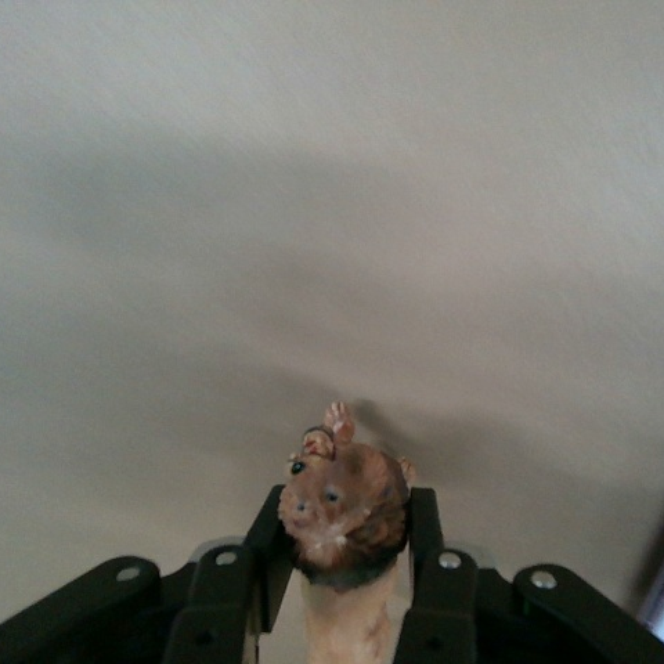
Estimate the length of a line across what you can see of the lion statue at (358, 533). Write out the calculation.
True size: about 3.0 cm
Opposite edges: (284, 532), (406, 535)
Size in pixels = sqrt((406 - 284)^2 + (535 - 532)^2) = 122 px
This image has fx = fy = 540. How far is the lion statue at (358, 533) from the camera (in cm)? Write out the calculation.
Distance = focal length * true size / size in pixels = 540 * 3.0 / 122 = 13.3 cm
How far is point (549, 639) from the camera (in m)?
0.099
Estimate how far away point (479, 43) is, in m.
0.160
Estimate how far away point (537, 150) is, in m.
0.165
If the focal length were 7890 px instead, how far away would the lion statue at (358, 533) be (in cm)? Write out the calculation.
Distance = focal length * true size / size in pixels = 7890 * 3.0 / 122 = 194.0 cm
